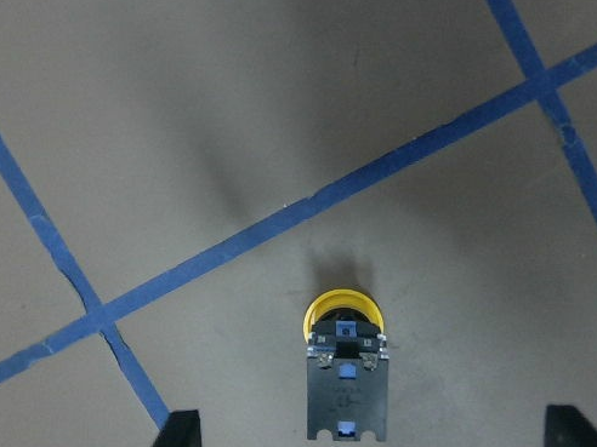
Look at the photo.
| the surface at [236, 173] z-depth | 0.270 meters |
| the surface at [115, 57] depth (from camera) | 0.265 meters |
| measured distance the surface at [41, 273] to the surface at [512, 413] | 0.246 meters |
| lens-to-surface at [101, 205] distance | 0.277 meters |
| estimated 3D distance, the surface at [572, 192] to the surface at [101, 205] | 0.225 meters |
